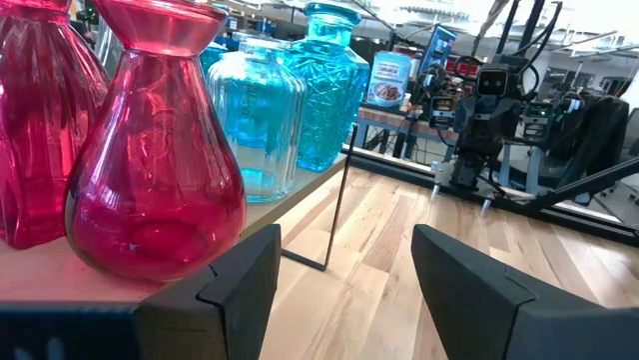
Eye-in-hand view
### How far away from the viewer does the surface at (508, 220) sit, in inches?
25.2in.

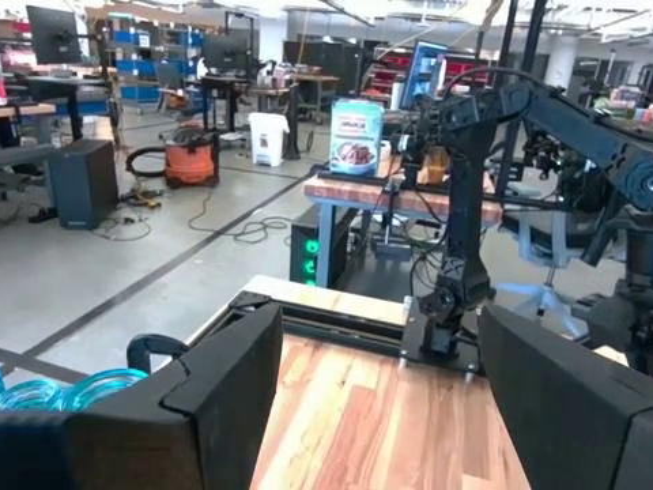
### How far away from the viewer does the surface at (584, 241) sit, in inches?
86.7in.

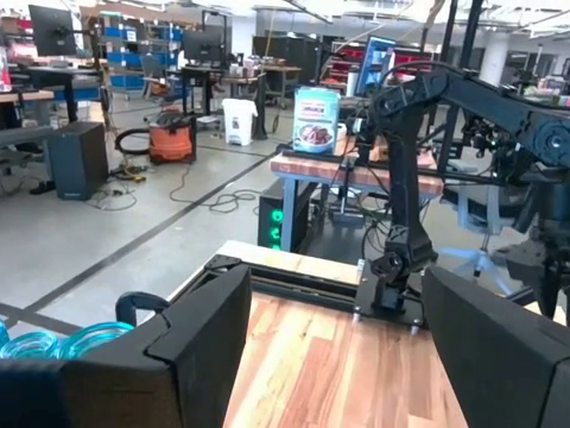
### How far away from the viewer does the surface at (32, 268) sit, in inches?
95.2in.

